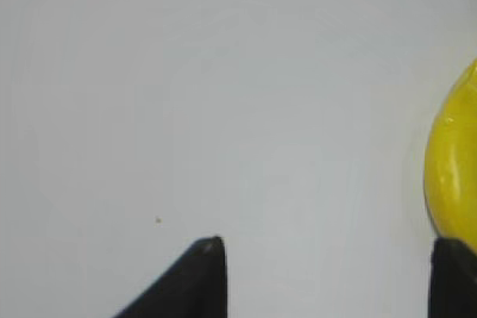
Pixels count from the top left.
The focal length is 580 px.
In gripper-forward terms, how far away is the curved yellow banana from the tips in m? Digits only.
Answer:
0.167
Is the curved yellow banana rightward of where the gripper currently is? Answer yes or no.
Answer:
yes
